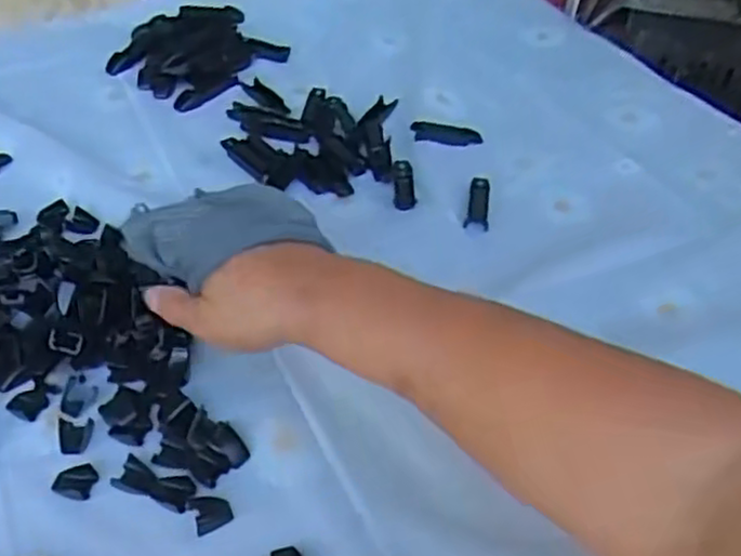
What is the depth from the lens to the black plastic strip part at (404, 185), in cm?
61.4
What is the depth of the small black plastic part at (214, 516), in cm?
42.0
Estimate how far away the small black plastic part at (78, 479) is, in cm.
43.6
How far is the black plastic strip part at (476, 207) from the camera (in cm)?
60.6
